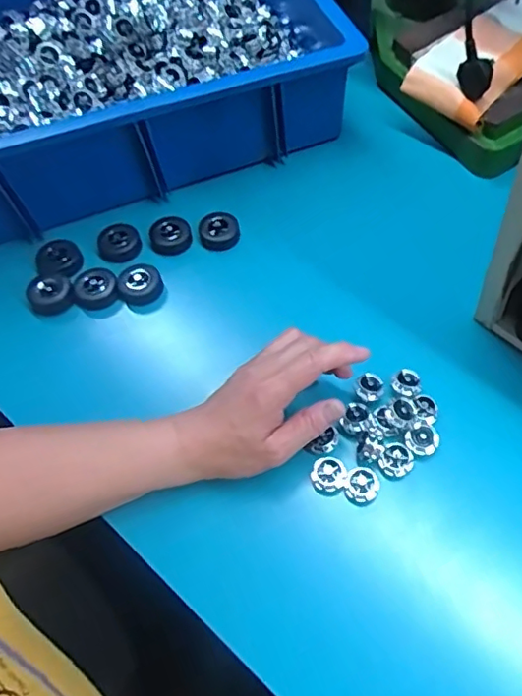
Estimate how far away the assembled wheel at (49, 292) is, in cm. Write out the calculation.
Edges: (25, 294), (72, 294)
Actual size ≈ 4.3 cm
Apparent size = 72 - 25 = 47 px
Focal length ≈ 570 px
Distance = focal length × actual size / apparent size = 570 × 4.3 / 47 = 52.1 cm
